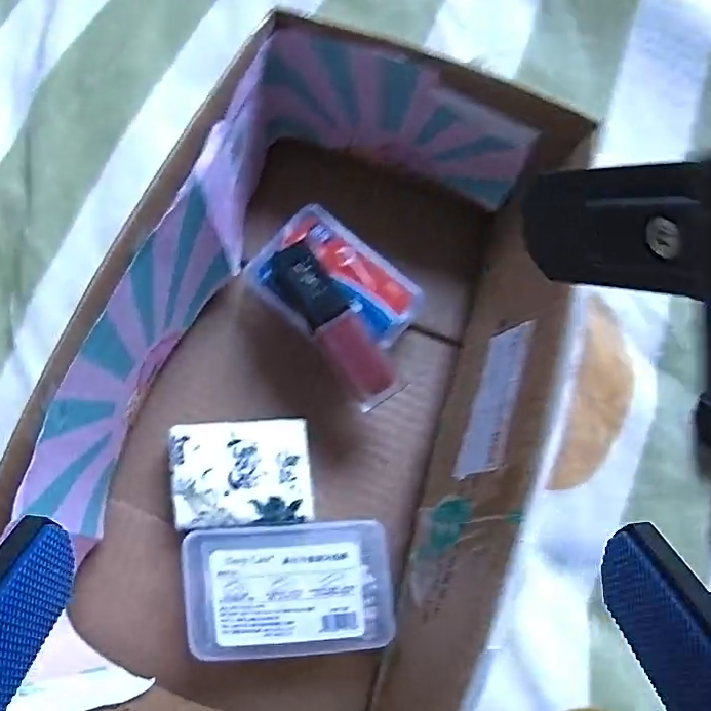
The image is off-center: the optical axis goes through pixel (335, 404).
Q1. x, y, z in inches of the patterned tissue pack relative to the camera (x right, y down, z forward)?
A1. -1.8, 2.3, 11.5

